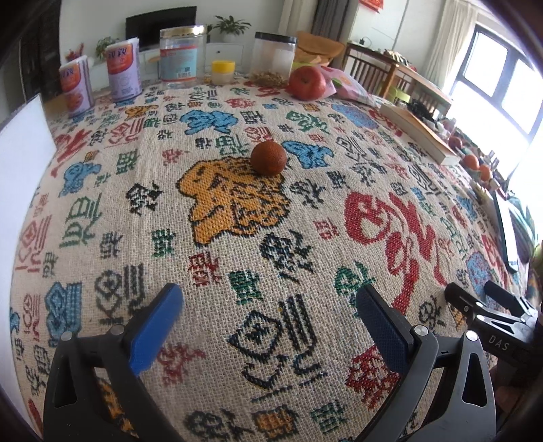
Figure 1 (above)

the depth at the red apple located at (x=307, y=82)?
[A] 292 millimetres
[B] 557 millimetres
A
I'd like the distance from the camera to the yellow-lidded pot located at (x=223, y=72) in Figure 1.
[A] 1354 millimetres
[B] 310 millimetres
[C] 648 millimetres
B
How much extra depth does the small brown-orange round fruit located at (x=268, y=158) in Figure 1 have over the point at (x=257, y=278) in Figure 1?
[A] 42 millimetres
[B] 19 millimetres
A
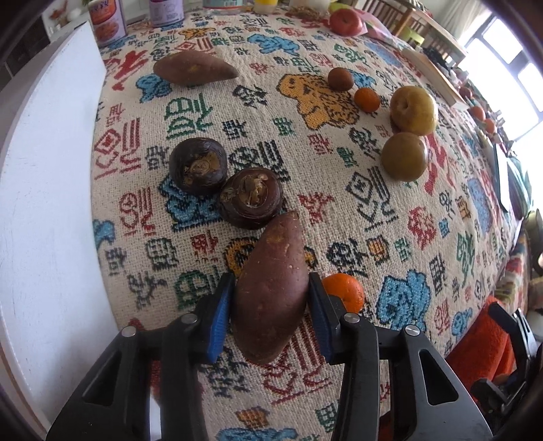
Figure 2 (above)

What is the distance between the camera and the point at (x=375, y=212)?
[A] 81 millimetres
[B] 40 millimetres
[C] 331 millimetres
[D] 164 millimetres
D
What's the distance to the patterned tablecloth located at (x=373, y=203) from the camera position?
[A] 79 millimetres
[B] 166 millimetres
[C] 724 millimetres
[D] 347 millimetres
B
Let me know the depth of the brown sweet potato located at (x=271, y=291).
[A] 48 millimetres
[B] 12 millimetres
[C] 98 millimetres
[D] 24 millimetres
C
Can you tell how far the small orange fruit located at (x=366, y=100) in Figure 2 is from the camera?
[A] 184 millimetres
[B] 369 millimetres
A
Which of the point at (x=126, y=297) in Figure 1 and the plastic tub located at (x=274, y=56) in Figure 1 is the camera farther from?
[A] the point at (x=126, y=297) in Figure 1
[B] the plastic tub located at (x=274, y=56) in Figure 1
B
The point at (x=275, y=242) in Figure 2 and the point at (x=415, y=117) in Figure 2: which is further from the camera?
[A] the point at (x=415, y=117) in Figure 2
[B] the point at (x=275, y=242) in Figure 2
A
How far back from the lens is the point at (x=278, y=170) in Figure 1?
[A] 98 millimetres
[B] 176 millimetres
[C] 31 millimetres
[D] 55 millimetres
B
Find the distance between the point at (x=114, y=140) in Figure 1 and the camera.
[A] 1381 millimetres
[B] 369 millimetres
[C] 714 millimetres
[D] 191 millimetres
D
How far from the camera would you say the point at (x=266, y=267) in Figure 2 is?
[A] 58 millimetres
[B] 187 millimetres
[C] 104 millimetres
C
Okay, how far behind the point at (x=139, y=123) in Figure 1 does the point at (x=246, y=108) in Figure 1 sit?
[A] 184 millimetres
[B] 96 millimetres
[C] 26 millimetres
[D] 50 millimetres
D
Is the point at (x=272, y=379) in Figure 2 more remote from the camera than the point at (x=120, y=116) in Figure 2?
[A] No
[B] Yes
A
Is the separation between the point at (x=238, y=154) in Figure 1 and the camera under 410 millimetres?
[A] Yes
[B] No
A
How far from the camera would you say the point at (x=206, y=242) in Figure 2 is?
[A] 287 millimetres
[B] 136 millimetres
B
